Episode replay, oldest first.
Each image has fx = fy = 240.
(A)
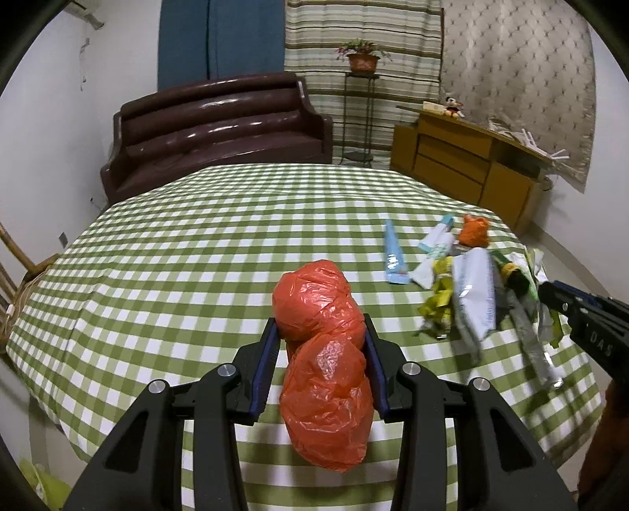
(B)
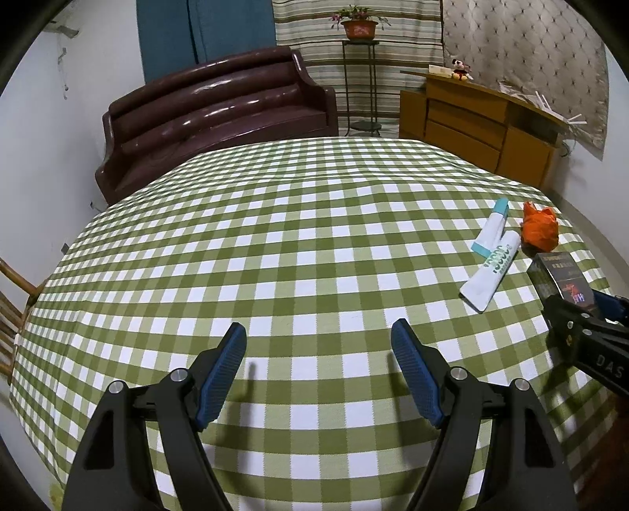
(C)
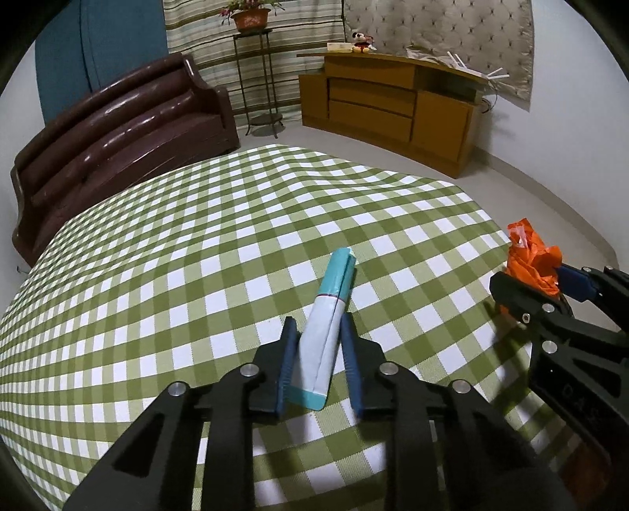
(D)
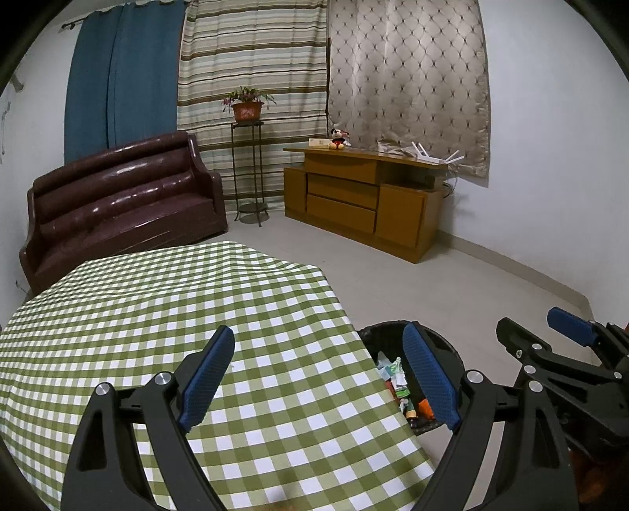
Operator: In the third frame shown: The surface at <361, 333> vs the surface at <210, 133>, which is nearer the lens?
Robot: the surface at <361, 333>
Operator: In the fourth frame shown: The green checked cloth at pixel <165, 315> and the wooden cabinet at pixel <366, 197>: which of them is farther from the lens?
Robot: the wooden cabinet
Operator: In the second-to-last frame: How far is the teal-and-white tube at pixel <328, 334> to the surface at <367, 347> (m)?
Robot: 0.023 m
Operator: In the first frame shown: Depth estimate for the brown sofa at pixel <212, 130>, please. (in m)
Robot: 1.609 m
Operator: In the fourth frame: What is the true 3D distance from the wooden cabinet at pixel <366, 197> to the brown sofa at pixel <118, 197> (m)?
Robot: 2.013 m
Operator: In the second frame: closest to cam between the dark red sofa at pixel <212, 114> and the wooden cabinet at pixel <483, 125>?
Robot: the wooden cabinet
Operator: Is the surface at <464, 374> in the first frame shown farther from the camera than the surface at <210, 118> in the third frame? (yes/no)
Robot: no
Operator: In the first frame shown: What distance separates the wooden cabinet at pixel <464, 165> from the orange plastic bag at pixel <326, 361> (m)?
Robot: 1.791 m
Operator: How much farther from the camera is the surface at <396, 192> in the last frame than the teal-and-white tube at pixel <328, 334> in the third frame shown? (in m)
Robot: 1.297 m
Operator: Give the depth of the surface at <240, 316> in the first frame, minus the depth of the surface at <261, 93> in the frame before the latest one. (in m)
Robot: -1.382 m
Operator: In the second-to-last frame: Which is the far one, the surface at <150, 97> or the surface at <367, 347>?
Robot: the surface at <150, 97>
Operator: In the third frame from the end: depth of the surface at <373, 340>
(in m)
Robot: 0.136 m
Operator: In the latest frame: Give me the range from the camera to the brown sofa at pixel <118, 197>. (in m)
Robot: 1.451 m
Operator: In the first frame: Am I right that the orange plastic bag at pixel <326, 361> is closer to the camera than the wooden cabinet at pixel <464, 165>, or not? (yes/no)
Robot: yes
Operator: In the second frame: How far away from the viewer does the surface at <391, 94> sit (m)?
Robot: 1.683 m
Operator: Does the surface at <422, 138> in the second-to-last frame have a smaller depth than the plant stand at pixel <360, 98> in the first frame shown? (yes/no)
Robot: yes
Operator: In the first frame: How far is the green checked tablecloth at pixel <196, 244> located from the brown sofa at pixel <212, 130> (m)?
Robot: 1.870 m
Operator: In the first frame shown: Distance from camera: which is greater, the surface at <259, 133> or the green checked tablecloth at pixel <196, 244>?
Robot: the surface at <259, 133>
